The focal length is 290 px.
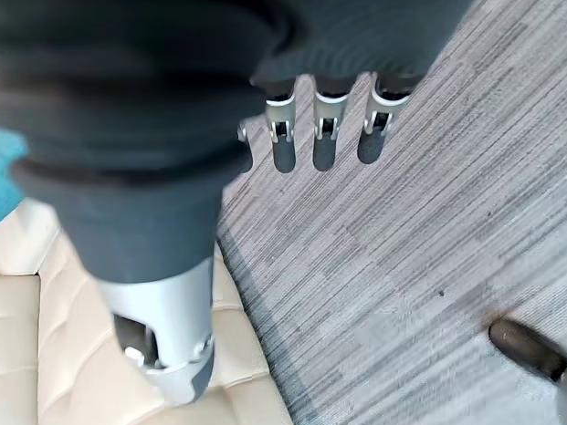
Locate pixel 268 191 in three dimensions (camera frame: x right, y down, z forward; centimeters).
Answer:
(-4.4, -6.3, 88.8)

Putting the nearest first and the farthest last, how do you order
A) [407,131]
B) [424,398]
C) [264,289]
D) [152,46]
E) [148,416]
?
[152,46] < [148,416] < [424,398] < [407,131] < [264,289]

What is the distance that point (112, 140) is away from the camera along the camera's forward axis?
39 mm

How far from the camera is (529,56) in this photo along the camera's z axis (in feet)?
1.883

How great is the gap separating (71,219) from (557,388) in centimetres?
68.3

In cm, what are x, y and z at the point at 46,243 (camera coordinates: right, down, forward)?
(-78.9, 10.5, 91.2)

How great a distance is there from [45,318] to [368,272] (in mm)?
887

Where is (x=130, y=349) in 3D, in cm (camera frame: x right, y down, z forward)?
(-3.6, 3.2, 6.5)

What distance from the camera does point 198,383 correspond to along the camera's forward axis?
4.17 inches

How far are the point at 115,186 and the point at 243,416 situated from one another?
0.645 meters

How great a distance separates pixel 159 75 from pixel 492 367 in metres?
0.676

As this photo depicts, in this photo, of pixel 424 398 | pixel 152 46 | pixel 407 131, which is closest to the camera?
pixel 152 46

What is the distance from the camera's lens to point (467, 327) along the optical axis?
1.785ft

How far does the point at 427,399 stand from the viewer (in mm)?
553

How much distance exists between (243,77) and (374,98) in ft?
0.309

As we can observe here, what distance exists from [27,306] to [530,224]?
1.363m

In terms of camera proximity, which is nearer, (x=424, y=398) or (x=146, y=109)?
(x=146, y=109)

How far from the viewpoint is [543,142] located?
21.02 inches

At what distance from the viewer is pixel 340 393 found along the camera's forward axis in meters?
0.641

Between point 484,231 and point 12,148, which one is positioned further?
point 12,148

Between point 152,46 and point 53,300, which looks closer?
point 152,46

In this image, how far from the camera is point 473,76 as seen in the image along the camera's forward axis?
623mm

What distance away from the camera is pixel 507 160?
1.836ft
